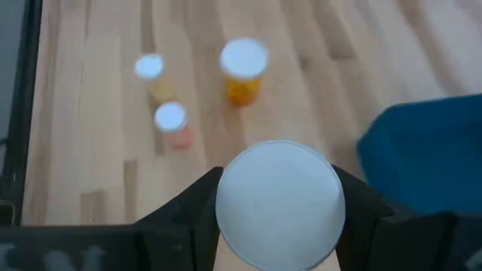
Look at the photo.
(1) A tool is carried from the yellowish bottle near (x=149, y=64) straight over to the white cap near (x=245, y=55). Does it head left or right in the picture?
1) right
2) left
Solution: 1) right
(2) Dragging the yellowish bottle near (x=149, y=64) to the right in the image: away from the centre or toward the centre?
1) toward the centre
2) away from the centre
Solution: 1) toward the centre
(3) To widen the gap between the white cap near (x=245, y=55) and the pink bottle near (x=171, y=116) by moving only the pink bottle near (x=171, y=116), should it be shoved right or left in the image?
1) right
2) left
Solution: 2) left
